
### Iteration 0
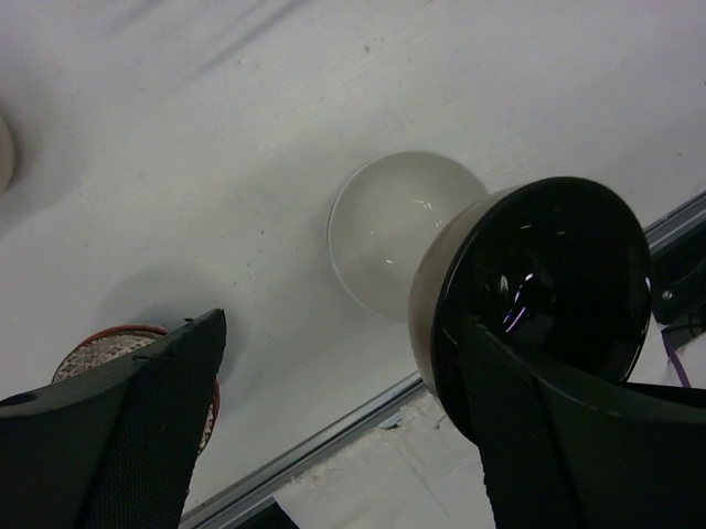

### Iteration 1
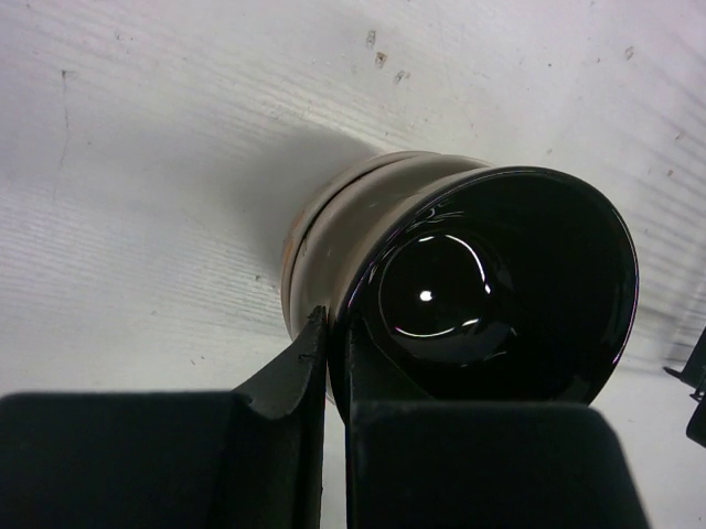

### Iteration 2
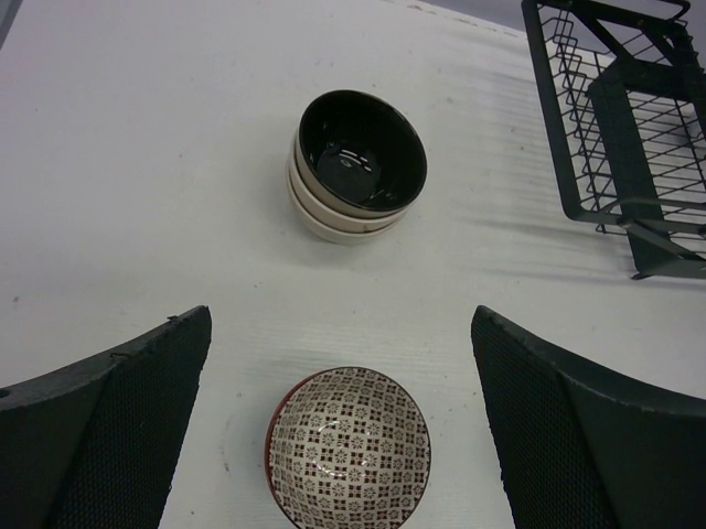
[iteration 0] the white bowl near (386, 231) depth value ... 37.8 cm
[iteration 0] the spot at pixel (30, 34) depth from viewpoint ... 31.0 cm
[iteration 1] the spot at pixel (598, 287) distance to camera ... 16.0 cm
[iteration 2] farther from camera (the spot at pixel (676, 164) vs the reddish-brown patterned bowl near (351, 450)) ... The spot at pixel (676, 164)
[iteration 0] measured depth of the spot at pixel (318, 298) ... 38.3 cm
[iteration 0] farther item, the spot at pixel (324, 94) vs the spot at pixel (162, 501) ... The spot at pixel (324, 94)
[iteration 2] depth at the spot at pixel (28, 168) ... 37.4 cm
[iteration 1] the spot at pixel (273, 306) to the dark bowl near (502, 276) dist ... 12.7 cm
